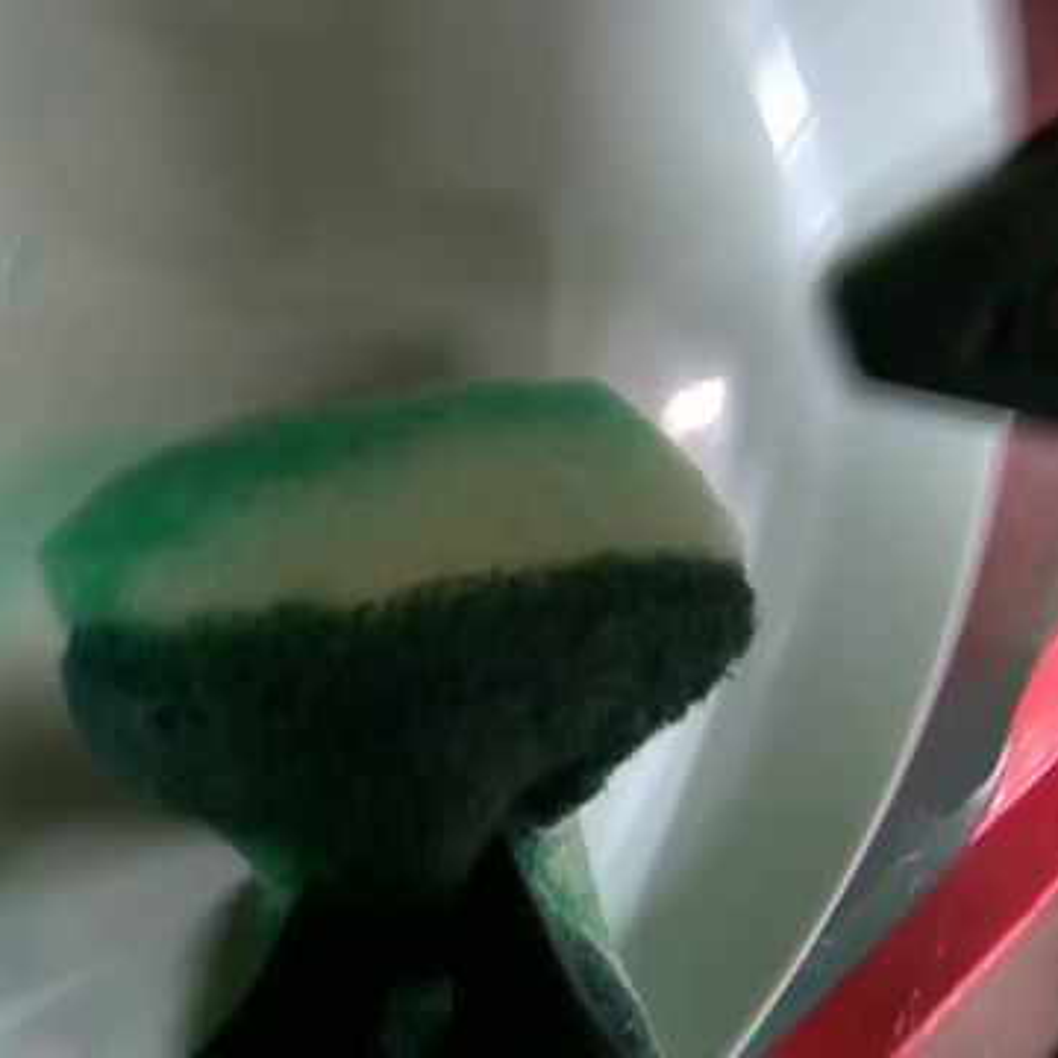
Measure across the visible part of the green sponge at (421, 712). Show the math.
True span ≈ 4.2 cm
Endpoints: (369, 406), (452, 893)
Span in the image = √((452 - 369)² + (893 - 406)²) = 494 px
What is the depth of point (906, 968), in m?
0.207
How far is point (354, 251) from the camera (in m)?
0.086
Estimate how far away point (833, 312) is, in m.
0.110
